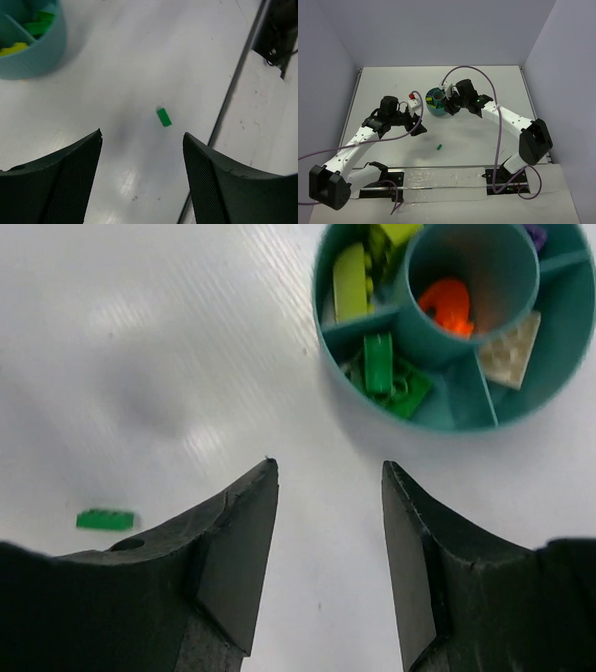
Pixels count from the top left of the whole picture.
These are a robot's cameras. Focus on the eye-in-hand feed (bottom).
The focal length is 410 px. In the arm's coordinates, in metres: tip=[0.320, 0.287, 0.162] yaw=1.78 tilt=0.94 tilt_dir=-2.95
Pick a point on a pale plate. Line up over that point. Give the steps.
Pale plate: at (512, 358)
Spot straight below the gripper: (332, 456)
Error right in the image ≈ 0.113 m
Error up in the image ≈ 0.063 m
Image right, in the arm's axes = (cos(yaw), sin(yaw)) = (cos(1.78), sin(1.78)) = (-0.208, 0.978)
Image up, in the arm's axes = (-sin(yaw), cos(yaw)) = (-0.978, -0.208)
Move = error right × image right + error up × image up = 0.113 × (-0.208, 0.978) + 0.063 × (-0.978, -0.208) = (-0.085, 0.097) m
Goal = tip + move = (0.320, 0.287) + (-0.085, 0.097) = (0.235, 0.384) m
Distance to move = √((-0.085)² + 0.097²) = 0.129 m
Lined up to begin with (within 0.02 m)? 0.129 ≥ 0.02, so no
